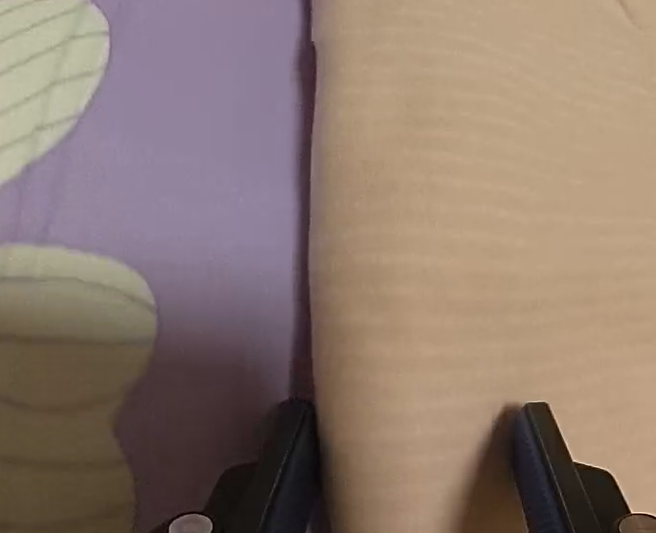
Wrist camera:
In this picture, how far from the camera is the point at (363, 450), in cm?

10.6 centimetres

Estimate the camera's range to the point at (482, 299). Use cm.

11.8 centimetres

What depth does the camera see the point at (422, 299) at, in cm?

11.4 centimetres

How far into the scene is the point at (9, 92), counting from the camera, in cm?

12.4 centimetres

